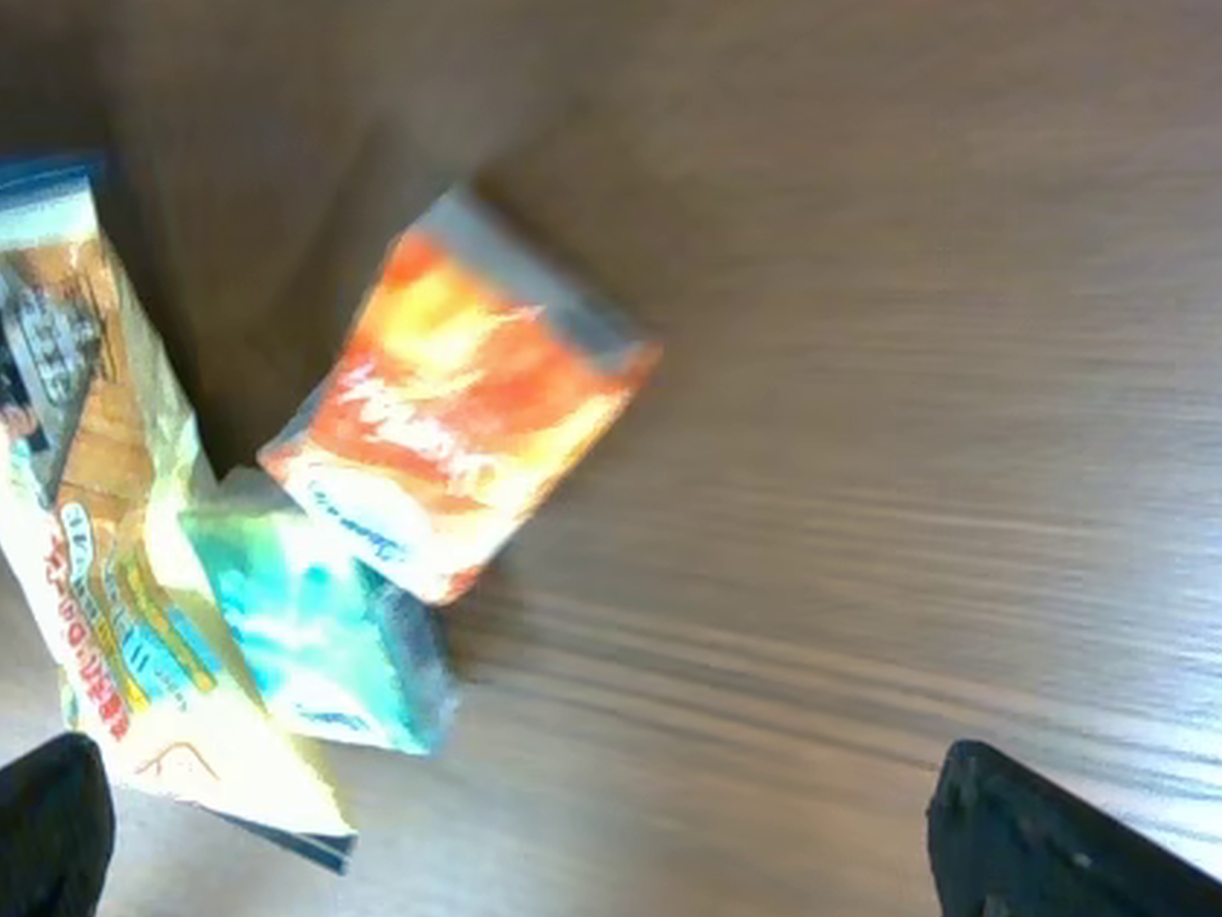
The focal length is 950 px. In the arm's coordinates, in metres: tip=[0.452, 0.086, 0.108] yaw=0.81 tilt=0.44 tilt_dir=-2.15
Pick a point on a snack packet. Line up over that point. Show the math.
Snack packet: at (487, 374)
Going straight down, the gripper lands at: (763, 364)
Error right in the picture ≈ -0.047 m
Error up in the picture ≈ 0.000 m
Picture right, in the arm's axes = (cos(yaw), sin(yaw)) = (cos(0.81), sin(0.81)) = (0.689, 0.724)
Picture up, in the arm's axes = (-sin(yaw), cos(yaw)) = (-0.724, 0.689)
Move = error right × picture right + error up × picture up = -0.047 × (0.689, 0.724) + 0.000 × (-0.724, 0.689) = (-0.032, -0.034) m
Goal = tip + move = (0.452, 0.086) + (-0.032, -0.034) = (0.420, 0.052) m
Length of the move = √((-0.032)² + (-0.034)²) = 0.047 m
Lined up already (within 0.02 m)? 0.047 ≥ 0.02, so no
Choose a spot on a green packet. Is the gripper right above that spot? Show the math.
Green packet: at (333, 633)
Going straight down, the gripper lands at: (763, 364)
Error right in the picture ≈ -0.090 m
Error up in the picture ≈ -0.080 m
Picture right, in the arm's axes = (cos(yaw), sin(yaw)) = (cos(0.81), sin(0.81)) = (0.689, 0.724)
Picture up, in the arm's axes = (-sin(yaw), cos(yaw)) = (-0.724, 0.689)
Move = error right × picture right + error up × picture up = -0.090 × (0.689, 0.724) + (-0.080) × (-0.724, 0.689) = (-0.004, -0.120) m
Goal = tip + move = (0.452, 0.086) + (-0.004, -0.120) = (0.448, -0.034) m
Length of the move = √((-0.004)² + (-0.120)²) = 0.120 m
Lined up (within 0.02 m)? 0.120 ≥ 0.02, so no
